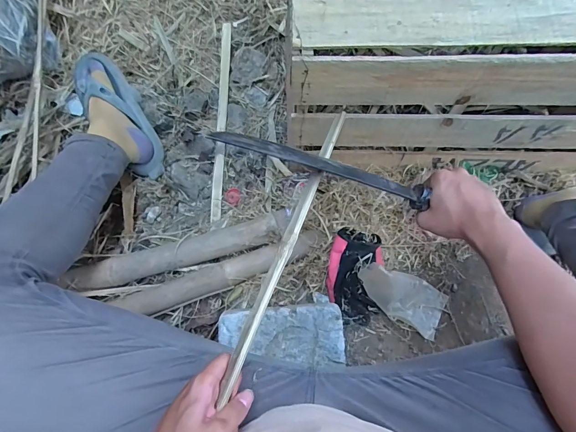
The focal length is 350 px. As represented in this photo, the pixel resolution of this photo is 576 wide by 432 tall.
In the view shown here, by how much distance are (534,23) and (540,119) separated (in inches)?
6.62

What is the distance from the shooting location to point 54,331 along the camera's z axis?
0.38 metres

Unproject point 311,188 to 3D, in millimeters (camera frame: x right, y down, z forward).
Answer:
(30, -35, 447)

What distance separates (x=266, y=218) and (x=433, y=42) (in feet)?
1.29

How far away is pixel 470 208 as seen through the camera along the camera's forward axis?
1.391ft

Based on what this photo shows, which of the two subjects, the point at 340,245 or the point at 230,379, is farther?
the point at 340,245

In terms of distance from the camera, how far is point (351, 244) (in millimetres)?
646

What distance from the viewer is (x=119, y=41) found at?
0.81 meters

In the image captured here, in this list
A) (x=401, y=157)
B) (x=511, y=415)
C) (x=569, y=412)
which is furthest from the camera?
(x=401, y=157)

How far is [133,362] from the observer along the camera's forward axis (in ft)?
1.27

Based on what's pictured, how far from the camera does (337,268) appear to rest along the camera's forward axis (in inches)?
25.35

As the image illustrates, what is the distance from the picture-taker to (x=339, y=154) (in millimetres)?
693

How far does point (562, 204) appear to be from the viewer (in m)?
0.61

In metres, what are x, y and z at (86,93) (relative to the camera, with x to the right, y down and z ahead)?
(-0.405, -0.245, 0.704)

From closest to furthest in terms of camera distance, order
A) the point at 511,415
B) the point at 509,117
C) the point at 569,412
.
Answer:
the point at 569,412 → the point at 511,415 → the point at 509,117

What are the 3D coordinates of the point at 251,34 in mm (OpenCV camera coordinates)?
(-89, -445, 861)

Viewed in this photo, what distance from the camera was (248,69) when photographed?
0.81 meters

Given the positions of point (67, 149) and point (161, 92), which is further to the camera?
point (161, 92)

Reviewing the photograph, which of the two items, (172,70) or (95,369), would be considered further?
(172,70)

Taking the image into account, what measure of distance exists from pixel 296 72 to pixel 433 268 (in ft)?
1.51

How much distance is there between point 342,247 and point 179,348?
13.46 inches

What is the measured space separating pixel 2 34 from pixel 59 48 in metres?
0.11

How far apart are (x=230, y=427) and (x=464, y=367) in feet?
0.82
